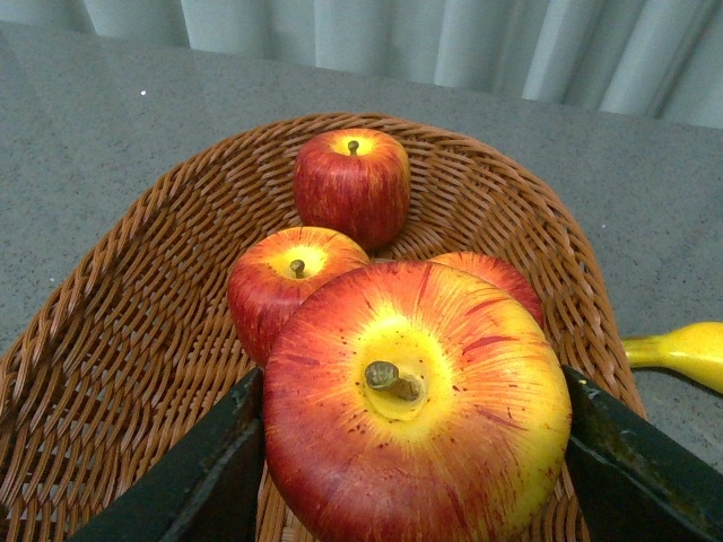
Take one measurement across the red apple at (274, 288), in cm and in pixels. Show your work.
Real span ≈ 6.3 cm
Opposite edges: (236, 327), (333, 231)
Span in pixels = √((333 − 236)² + (327 − 231)²) = 136 px
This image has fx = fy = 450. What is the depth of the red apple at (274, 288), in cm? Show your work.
Distance = focal length × real span ÷ span in pixels = 450 × 6.3 ÷ 136 = 20.8 cm
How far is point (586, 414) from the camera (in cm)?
8.0
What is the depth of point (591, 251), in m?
0.222
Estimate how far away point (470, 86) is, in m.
0.511
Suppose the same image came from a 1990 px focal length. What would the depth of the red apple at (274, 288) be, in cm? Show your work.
Distance = focal length × real span ÷ span in pixels = 1990 × 6.3 ÷ 136 = 92.2 cm
